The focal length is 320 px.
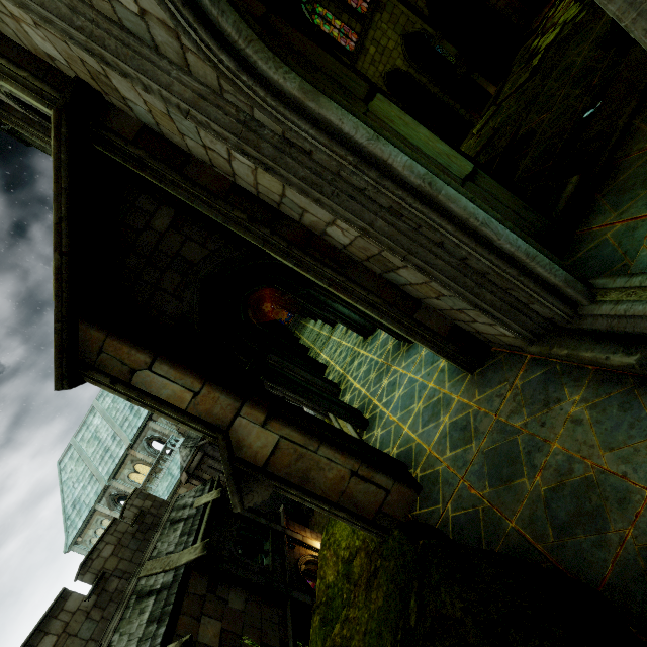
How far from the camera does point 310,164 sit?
350 centimetres

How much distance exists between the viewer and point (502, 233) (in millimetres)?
3299

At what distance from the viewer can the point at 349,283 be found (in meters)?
4.93

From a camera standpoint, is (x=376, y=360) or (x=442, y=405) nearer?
(x=442, y=405)

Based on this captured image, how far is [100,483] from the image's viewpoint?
3055 centimetres

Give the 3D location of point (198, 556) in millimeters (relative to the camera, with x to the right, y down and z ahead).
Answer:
(-4857, 9066, 12586)

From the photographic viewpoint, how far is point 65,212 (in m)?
4.00

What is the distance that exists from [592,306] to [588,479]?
5.83 feet

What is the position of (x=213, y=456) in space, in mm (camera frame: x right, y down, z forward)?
(-10034, 12161, 29594)

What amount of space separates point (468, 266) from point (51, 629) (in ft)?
49.4

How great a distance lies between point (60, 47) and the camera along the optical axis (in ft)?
11.4

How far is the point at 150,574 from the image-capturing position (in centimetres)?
1231

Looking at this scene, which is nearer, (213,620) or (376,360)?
(376,360)

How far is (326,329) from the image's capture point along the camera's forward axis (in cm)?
1880

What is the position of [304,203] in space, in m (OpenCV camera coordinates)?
(-0.23, -1.45, 3.92)

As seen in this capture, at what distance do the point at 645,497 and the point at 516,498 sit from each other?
4.10ft

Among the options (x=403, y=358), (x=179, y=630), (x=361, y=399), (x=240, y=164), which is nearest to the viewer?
(x=240, y=164)

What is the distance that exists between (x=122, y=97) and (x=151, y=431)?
33.4 m

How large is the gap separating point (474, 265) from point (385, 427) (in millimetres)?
4542

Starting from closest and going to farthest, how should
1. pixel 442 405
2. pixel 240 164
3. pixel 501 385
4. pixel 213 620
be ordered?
pixel 240 164 → pixel 501 385 → pixel 442 405 → pixel 213 620

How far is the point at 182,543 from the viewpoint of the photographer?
13789mm

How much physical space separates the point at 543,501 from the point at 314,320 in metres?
20.1

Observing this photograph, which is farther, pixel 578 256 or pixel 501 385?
pixel 501 385
